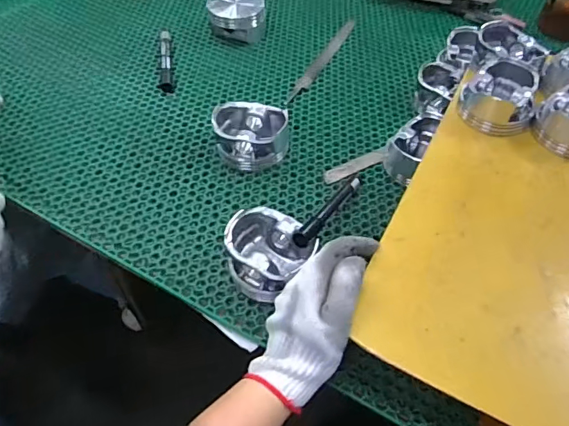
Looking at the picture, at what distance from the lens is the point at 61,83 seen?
66.1cm

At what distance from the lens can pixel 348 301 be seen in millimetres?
362

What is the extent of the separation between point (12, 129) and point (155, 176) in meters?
0.20

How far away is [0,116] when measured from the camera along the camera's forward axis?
2.033ft

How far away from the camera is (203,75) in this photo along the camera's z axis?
0.66 m

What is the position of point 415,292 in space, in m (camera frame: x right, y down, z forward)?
(0.113, 0.067, 0.388)

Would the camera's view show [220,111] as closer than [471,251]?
No

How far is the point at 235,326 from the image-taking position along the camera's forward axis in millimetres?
442

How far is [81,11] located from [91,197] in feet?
1.36

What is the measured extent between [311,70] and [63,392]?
0.82m

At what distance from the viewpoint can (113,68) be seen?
26.76 inches

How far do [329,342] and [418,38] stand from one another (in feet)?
1.82

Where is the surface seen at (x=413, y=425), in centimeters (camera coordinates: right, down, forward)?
(10.6, 17.2, 37.9)

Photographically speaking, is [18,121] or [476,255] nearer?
[476,255]

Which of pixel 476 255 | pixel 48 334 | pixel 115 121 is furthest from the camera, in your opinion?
pixel 48 334

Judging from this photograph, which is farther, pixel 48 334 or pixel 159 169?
pixel 48 334

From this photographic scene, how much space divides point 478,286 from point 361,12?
0.56 metres

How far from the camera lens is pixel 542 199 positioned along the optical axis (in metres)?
0.44

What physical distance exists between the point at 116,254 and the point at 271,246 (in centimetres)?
15.8

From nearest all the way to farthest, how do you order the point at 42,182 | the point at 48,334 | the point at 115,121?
the point at 42,182 → the point at 115,121 → the point at 48,334

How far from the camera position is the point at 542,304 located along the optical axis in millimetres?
378

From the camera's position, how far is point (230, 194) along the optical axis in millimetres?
534

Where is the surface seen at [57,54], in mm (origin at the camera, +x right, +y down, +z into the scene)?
(-331, -236, 705)
